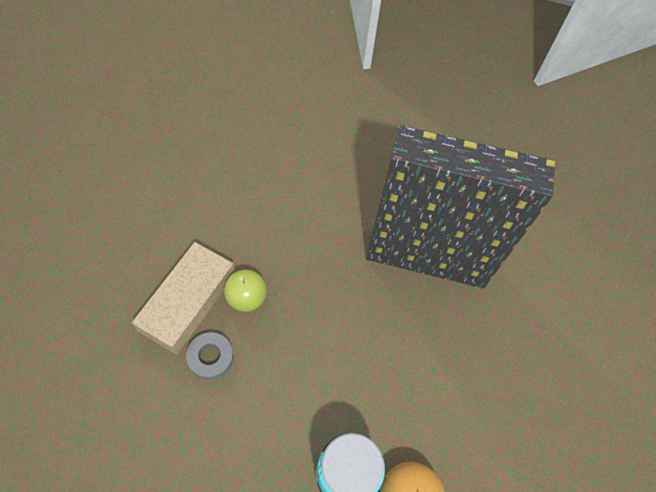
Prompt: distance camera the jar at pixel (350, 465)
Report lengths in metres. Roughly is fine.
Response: approx. 0.67m

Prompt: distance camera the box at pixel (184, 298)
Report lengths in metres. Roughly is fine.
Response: approx. 0.84m

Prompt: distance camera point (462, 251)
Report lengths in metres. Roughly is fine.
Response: approx. 0.83m

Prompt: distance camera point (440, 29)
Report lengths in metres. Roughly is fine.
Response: approx. 1.18m

